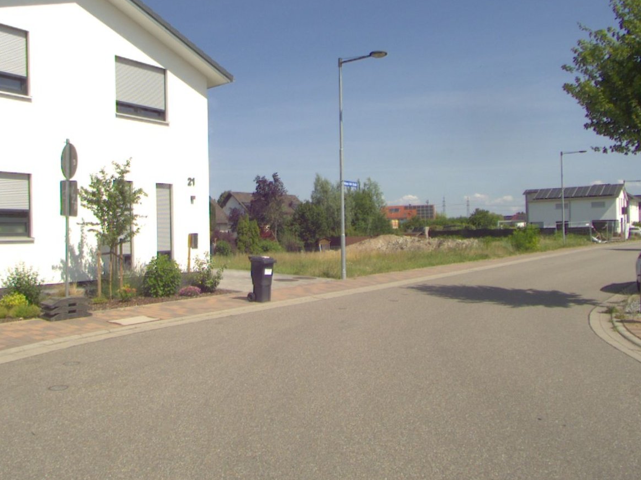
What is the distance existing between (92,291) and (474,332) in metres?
7.81

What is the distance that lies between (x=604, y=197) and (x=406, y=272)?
7137 cm

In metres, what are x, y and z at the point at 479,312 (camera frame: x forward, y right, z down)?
(11.05, 3.01, 1.34)

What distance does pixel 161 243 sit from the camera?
14280mm

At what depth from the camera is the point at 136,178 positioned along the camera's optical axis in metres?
13.5

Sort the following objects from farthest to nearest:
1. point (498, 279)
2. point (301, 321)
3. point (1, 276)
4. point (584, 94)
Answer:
1. point (498, 279)
2. point (584, 94)
3. point (1, 276)
4. point (301, 321)

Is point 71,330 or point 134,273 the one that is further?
point 134,273

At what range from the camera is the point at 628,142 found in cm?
1148

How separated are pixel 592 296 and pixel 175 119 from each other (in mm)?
11362

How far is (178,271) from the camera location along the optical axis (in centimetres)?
1215

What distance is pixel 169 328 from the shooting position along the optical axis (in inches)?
333

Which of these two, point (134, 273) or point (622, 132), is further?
point (134, 273)

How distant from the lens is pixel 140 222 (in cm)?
1356

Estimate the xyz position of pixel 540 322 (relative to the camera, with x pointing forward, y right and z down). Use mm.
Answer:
(9904, 3698, 1360)

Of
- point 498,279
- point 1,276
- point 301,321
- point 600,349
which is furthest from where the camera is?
point 498,279

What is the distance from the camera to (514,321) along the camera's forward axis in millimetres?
10016

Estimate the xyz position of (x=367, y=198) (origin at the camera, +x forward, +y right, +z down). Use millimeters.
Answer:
(77103, 6237, -5541)

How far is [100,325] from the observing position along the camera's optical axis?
8411 mm

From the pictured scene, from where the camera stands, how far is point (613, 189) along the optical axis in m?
83.0

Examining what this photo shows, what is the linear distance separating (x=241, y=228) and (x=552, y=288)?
41713mm

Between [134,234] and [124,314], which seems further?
[134,234]

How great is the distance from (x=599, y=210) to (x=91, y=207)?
82.8m

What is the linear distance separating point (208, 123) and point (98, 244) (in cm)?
596
